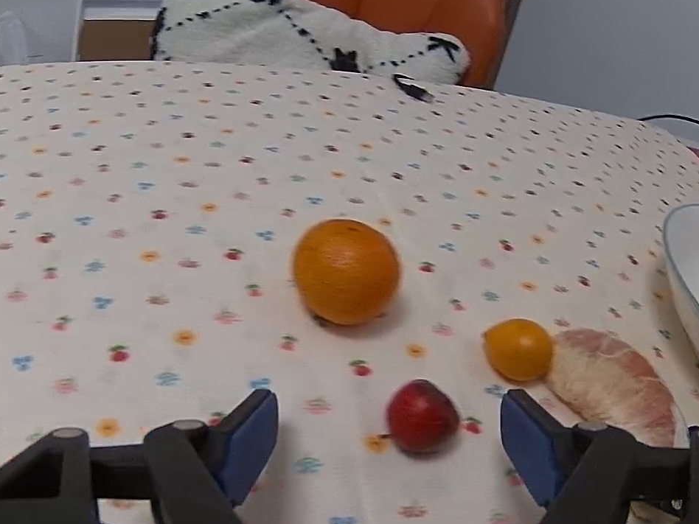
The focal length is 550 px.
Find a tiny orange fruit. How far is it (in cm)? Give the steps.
Pixel: (517, 348)
Edges: (484, 350), (552, 350)
Size in pixels = 552 - 484 = 68 px
True size ≈ 2.7 cm
Distance = focal length × true size / size in pixels = 550 × 2.7 / 68 = 21.8 cm
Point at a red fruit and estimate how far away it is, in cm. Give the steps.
Pixel: (419, 415)
Edges: (394, 442), (445, 394)
Size in pixels = √((445 - 394)² + (442 - 394)²) = 70 px
True size ≈ 2.2 cm
Distance = focal length × true size / size in pixels = 550 × 2.2 / 70 = 17.3 cm
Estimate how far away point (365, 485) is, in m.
0.162
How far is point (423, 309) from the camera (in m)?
0.234
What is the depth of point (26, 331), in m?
0.171
